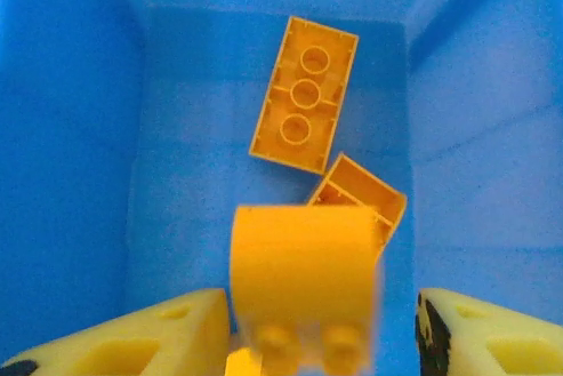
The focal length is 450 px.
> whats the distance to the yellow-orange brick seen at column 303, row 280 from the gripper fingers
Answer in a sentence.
From the end effector fingertips to the yellow-orange brick seen at column 303, row 280 it is 13 millimetres.
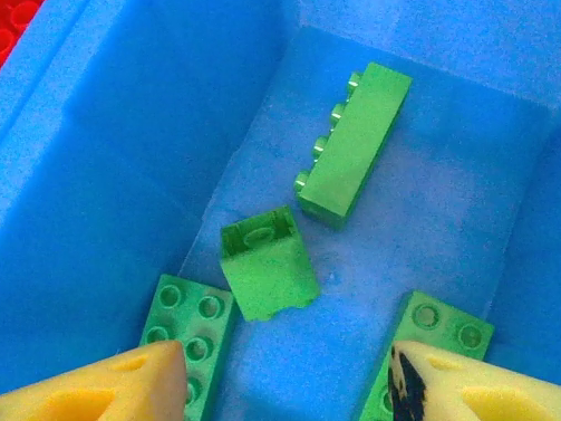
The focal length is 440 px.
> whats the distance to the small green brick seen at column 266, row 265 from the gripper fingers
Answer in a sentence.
From the end effector fingertips to the small green brick seen at column 266, row 265 it is 73 millimetres.
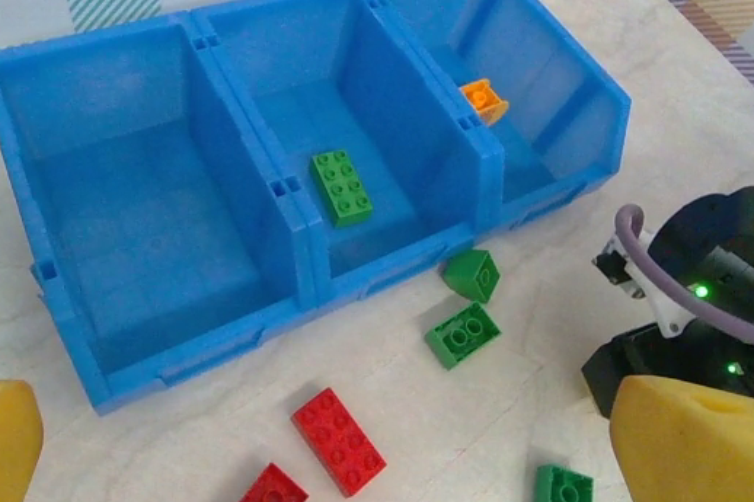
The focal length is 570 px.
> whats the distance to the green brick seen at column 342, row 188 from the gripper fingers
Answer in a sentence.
From the end effector fingertips to the green brick seen at column 342, row 188 it is 391 millimetres.
